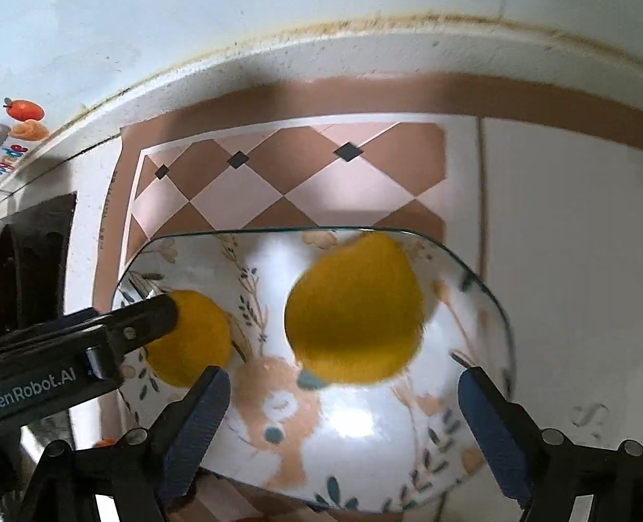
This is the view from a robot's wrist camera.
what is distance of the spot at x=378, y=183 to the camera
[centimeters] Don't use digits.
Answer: eighteen centimetres
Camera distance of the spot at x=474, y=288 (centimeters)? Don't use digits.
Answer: fourteen centimetres
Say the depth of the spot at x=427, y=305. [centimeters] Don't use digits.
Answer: sixteen centimetres
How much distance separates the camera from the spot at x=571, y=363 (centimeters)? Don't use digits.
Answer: thirteen centimetres
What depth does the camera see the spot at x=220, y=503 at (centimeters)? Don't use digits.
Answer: twenty centimetres
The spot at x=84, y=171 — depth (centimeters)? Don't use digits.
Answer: thirty centimetres
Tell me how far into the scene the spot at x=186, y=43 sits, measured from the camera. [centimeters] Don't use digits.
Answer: eighteen centimetres
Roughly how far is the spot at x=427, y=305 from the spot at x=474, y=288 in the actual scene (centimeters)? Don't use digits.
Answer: three centimetres
